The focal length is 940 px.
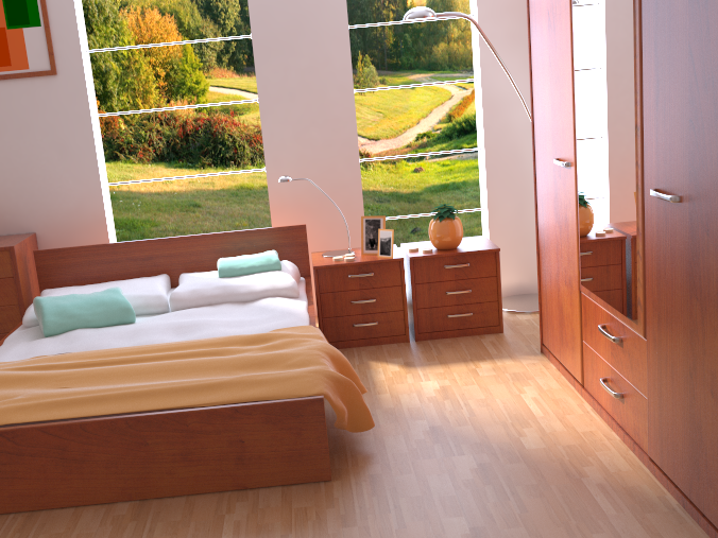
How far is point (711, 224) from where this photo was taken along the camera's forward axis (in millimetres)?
2399

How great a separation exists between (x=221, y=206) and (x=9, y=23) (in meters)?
2.60

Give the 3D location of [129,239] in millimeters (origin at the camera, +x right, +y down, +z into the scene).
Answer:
(-1753, -226, 7136)

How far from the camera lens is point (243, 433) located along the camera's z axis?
306 centimetres

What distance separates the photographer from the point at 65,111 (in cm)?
497

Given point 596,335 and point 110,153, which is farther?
point 110,153

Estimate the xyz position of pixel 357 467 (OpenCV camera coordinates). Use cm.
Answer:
(-1, 68, 321)

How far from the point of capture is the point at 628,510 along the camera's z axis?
2.76 meters

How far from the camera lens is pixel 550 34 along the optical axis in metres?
3.69

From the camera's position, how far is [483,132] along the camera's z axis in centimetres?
515

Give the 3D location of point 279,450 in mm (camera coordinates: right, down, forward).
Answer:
(-261, 599, 3083)

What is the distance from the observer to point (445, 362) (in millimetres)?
4273

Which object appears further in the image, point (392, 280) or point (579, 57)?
point (392, 280)

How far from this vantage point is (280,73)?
197 inches

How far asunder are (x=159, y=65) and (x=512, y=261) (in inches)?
126

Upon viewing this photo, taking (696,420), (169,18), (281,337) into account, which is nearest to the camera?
(696,420)

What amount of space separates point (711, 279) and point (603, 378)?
1034 mm

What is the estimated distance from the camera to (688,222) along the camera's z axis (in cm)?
254

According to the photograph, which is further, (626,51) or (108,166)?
(108,166)

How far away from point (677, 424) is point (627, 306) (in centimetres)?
47

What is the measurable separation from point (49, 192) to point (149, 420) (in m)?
2.42

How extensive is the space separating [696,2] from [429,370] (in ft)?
7.13

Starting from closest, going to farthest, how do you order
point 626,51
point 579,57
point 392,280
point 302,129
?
point 626,51, point 579,57, point 392,280, point 302,129
